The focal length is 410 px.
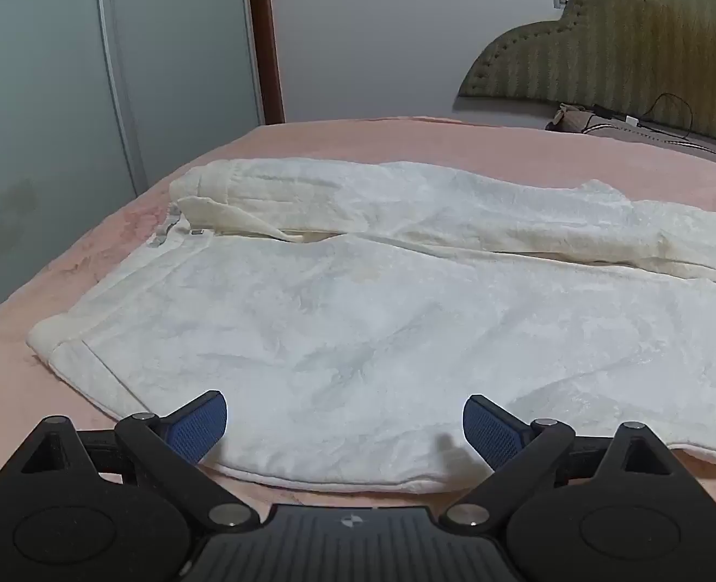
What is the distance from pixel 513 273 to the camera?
280 millimetres

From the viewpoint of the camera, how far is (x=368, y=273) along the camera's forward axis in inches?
10.89

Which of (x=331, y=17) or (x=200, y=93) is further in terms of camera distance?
(x=331, y=17)

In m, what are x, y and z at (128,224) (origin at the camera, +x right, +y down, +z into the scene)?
(-0.264, -0.078, 0.410)

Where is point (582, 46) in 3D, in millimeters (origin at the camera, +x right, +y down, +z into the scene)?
(860, -938, 1168)

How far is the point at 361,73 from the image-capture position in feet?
4.982

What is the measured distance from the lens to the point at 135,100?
0.875m

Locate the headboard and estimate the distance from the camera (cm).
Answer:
(654, 40), 102.2 cm

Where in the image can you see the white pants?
(382, 317)

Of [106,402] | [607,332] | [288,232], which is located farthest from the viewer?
[288,232]

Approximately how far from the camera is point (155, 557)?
0.148 ft

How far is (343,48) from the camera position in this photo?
1.472 meters

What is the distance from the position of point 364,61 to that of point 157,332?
1.594 m

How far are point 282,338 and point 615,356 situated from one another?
20.0 cm

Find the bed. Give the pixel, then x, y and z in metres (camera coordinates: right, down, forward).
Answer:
(366, 148), at (0.014, -0.229, 0.627)

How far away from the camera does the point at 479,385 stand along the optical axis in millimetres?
198

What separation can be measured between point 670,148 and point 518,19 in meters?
0.747

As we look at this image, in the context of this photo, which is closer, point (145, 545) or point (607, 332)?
point (145, 545)

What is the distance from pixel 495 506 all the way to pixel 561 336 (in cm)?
18.7

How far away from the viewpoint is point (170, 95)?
1.012 metres
